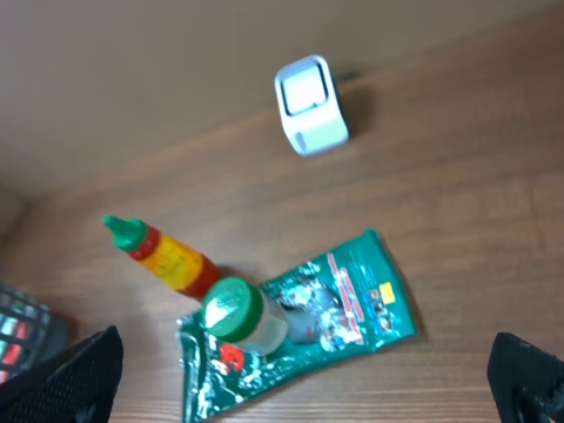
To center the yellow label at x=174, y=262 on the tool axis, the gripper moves 16.5 centimetres left and 18.4 centimetres down.
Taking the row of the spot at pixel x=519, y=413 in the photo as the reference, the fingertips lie above it.
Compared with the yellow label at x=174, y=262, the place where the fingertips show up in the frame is lower.
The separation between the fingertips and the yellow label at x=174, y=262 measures 41.4 centimetres.
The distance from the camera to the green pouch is 43.2 centimetres.
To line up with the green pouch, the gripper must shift right.
